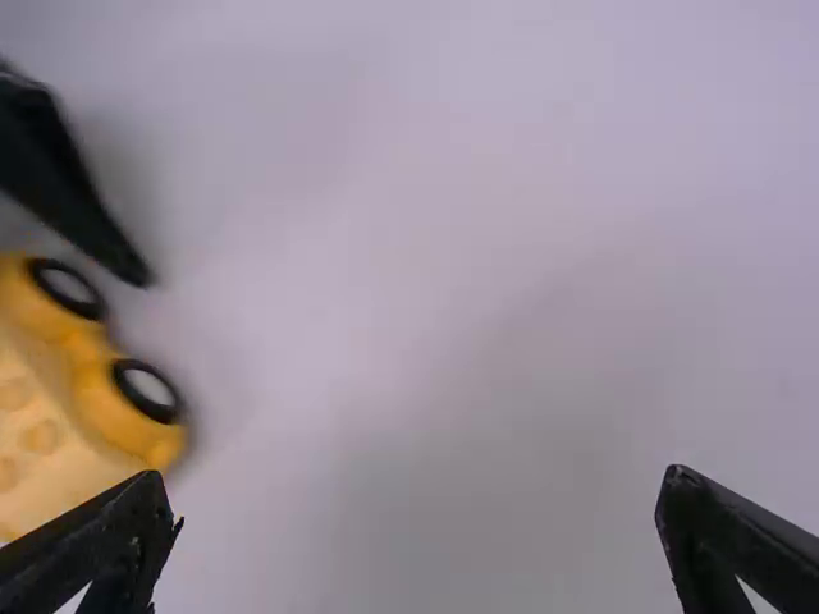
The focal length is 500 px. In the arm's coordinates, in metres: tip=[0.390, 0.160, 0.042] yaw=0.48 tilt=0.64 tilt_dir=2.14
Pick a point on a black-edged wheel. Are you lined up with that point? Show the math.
Black-edged wheel: at (55, 278)
Spot straight below the gripper: (431, 455)
Offset right in the image ≈ -0.124 m
Offset up in the image ≈ 0.060 m
Image right, in the arm's axes = (cos(yaw), sin(yaw)) = (cos(0.48), sin(0.48)) = (0.887, 0.462)
Image up, in the arm's axes = (-sin(yaw), cos(yaw)) = (-0.462, 0.887)
Move = offset right × image right + offset up × image up = -0.124 × (0.887, 0.462) + 0.060 × (-0.462, 0.887) = (-0.138, -0.004) m
New position = tip + move = (0.390, 0.160) + (-0.138, -0.004) = (0.252, 0.156) m
Length of the move = √((-0.138)² + (-0.004)²) = 0.138 m
Lined up (within 0.02 m)? 0.138 ≥ 0.02, so no
